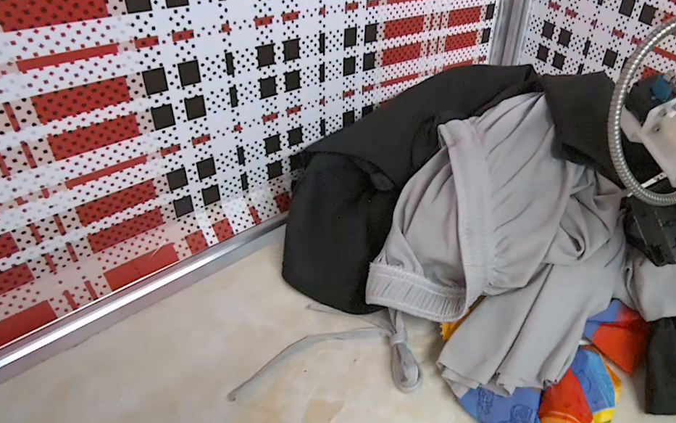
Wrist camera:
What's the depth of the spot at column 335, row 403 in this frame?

435 mm.

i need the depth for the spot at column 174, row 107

529 mm.

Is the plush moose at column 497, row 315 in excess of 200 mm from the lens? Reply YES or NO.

No plush moose in this image.

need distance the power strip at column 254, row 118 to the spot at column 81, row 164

Not visible.

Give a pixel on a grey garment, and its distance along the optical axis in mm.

column 490, row 241, 400 mm

